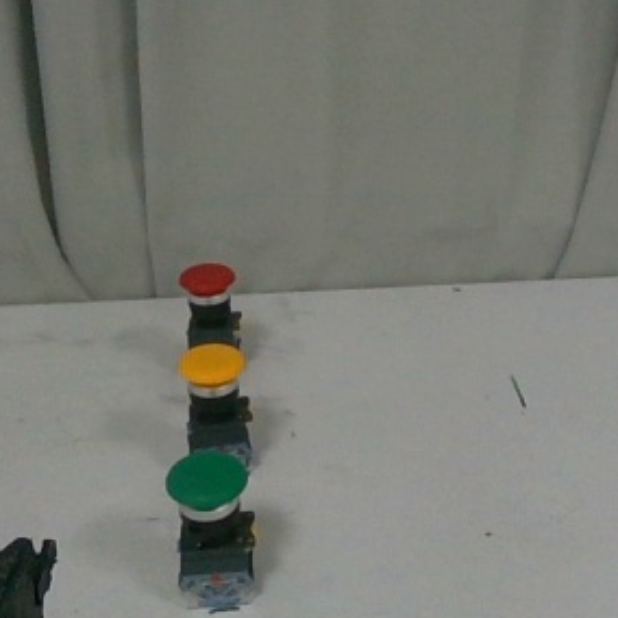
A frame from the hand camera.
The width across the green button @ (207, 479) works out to 3.8cm.
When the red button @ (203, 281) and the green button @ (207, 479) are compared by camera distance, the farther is the red button.
